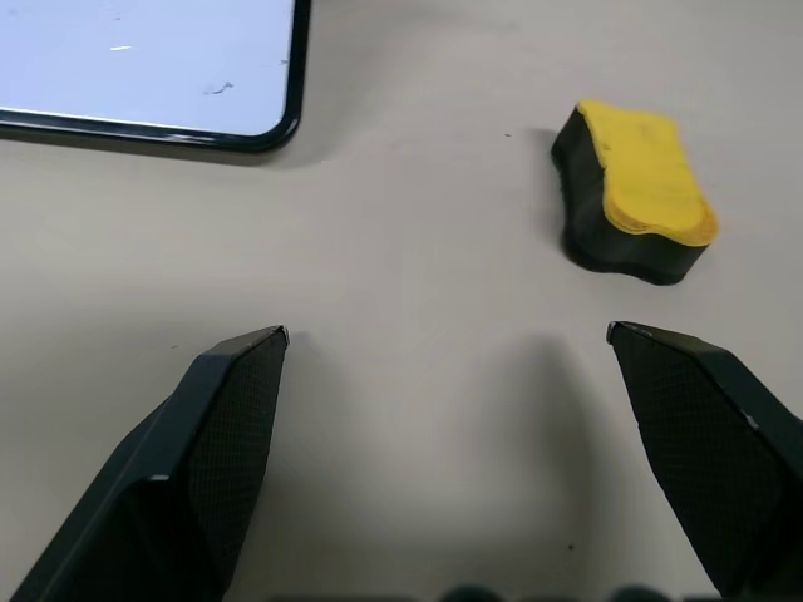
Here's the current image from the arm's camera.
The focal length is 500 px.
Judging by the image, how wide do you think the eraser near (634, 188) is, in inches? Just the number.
1.7
